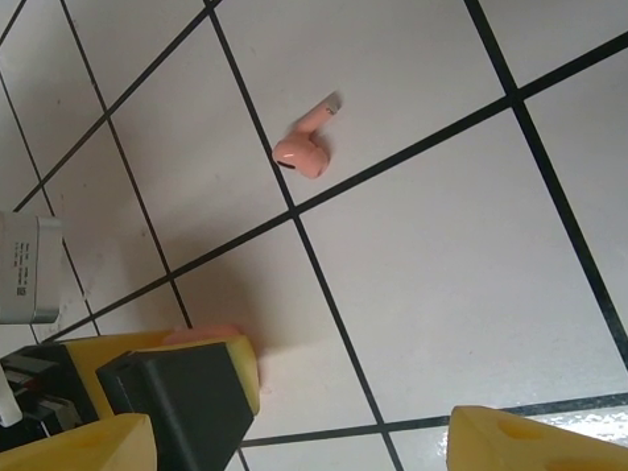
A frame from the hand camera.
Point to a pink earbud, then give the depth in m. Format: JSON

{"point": [304, 148], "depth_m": 0.205}

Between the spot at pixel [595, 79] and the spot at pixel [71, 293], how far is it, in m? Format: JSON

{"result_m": 0.337}

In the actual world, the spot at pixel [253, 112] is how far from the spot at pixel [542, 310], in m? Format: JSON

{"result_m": 0.140}

